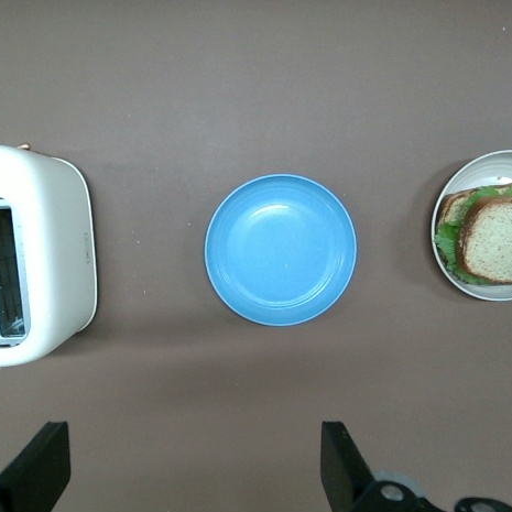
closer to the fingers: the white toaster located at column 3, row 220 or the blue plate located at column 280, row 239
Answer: white toaster
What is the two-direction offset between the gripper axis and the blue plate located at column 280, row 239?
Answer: right 0.085 m / up 0.066 m
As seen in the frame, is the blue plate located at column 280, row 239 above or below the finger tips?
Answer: above
